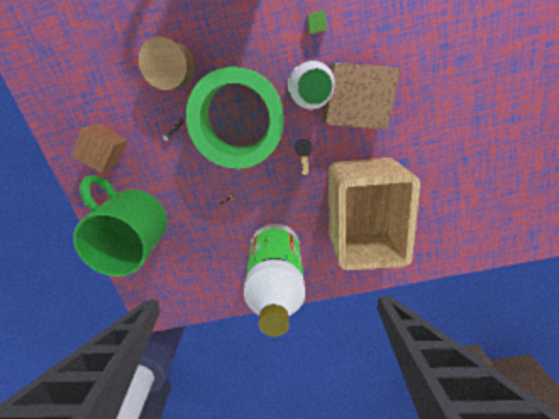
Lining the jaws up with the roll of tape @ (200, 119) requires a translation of 7.7 cm left and 3.5 cm up.
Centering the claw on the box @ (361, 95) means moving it 9.6 cm right and 5.9 cm up.
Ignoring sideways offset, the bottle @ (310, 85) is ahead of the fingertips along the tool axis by 20.8 cm.
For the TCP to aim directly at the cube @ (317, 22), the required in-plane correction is 4.7 cm right and 12.9 cm up.
